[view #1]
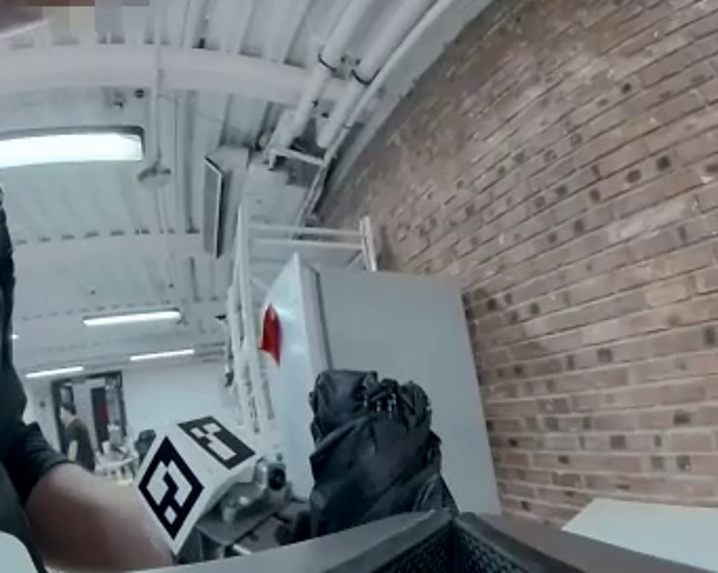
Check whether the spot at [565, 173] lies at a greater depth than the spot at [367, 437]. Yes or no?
yes

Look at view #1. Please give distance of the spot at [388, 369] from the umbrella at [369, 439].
around 0.68m

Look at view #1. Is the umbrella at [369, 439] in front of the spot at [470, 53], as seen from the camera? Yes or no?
yes

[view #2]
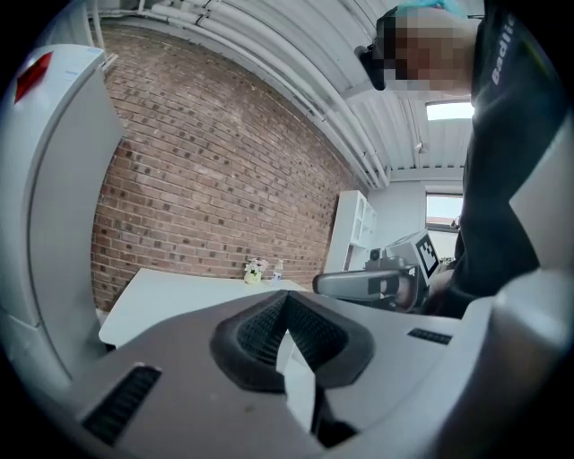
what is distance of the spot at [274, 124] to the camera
around 1.08m

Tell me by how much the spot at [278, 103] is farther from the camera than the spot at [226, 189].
around 0.18m

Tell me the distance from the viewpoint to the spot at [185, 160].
around 0.68m

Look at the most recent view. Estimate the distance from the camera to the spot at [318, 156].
around 1.52m

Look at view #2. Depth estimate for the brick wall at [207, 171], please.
around 0.79m

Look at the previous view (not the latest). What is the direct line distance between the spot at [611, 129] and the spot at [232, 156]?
around 2.19m

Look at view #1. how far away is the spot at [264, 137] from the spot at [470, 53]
around 1.57m

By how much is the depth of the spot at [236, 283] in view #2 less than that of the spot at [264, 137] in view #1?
1.40m

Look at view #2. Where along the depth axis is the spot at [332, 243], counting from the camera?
around 1.66m

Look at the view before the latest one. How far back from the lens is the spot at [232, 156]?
around 2.20m

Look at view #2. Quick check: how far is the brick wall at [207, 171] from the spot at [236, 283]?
around 0.80m

